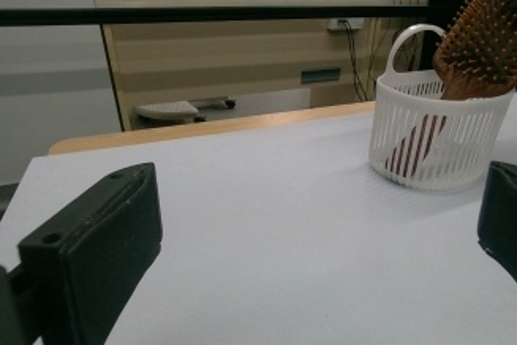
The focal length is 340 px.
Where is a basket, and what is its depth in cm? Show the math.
Position in the image: (433, 133)
Edges: (377, 91), (497, 132)
Apparent size = √((497 − 377)² + (132 − 91)²) = 127 px
Real size ≈ 12.2 cm
Depth = focal length × real size / apparent size = 340 × 12.2 / 127 = 32.7 cm
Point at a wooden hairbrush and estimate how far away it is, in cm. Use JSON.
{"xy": [497, 40], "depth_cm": 31.0}
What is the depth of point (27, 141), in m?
1.240
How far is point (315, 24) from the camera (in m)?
1.507
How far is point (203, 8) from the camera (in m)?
1.029
